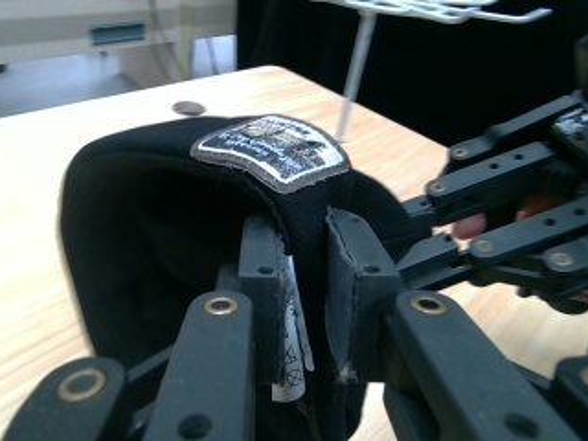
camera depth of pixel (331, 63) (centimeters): 143
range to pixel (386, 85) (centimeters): 129
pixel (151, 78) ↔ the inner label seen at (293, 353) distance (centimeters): 199
